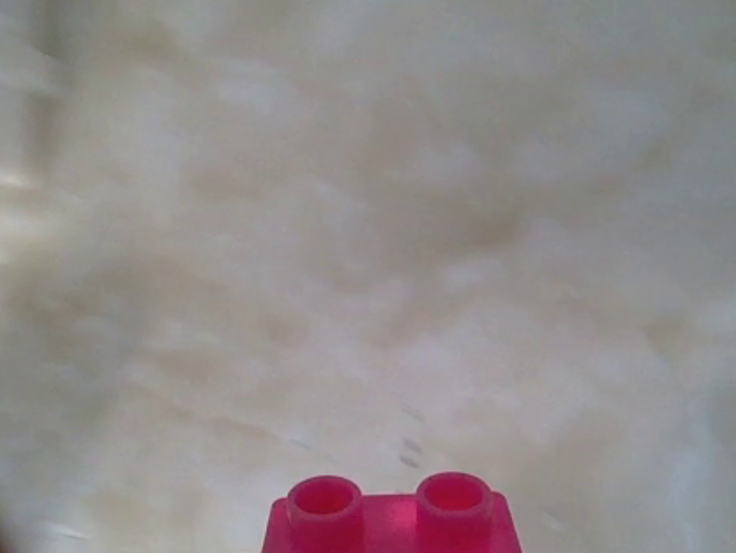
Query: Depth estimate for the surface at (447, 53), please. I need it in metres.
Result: about 0.193 metres
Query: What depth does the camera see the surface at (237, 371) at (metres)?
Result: about 0.203 metres
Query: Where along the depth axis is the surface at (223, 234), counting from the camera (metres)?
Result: about 0.206 metres
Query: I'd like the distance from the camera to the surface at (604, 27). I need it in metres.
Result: about 0.184 metres
